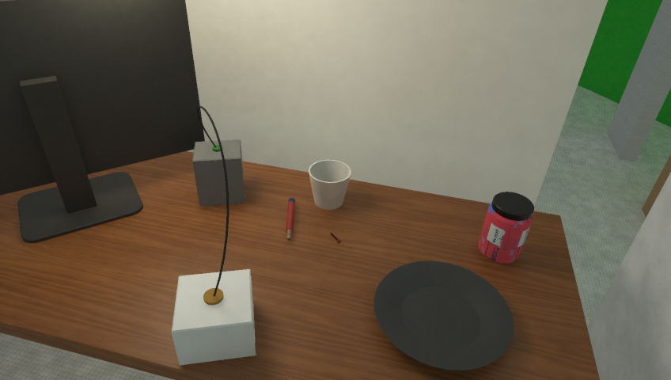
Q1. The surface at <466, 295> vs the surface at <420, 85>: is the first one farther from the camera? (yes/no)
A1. no

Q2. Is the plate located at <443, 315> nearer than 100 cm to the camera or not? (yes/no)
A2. yes

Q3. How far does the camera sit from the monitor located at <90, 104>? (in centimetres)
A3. 87.2 cm

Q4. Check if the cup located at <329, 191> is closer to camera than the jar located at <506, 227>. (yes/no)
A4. no

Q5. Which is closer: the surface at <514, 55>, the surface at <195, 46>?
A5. the surface at <514, 55>

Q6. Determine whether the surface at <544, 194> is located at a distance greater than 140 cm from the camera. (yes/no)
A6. yes

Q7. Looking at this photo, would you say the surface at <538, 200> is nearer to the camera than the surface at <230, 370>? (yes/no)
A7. no

